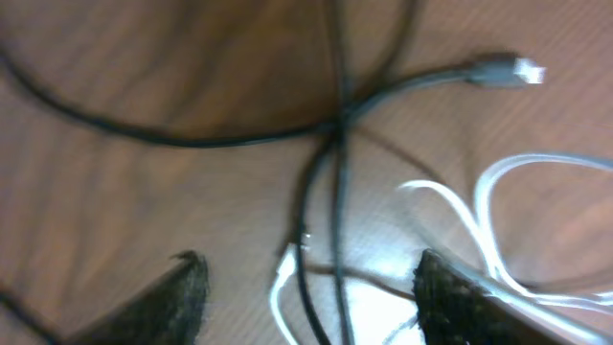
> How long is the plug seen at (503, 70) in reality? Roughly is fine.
4 cm
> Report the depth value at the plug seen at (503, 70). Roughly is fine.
14 cm
